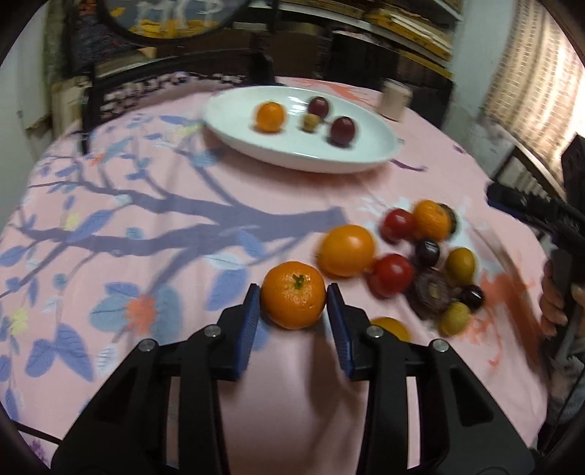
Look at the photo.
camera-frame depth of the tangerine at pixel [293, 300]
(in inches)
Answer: 4.3
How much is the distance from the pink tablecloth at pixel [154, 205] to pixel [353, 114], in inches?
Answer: 12.7
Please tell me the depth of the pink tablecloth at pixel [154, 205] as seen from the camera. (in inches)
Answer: 6.5
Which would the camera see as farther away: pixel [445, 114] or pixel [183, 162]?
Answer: pixel [445, 114]
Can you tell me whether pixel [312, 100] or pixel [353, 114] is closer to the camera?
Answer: pixel [312, 100]
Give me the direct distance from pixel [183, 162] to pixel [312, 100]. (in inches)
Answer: 7.9
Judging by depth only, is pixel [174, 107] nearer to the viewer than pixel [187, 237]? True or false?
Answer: false
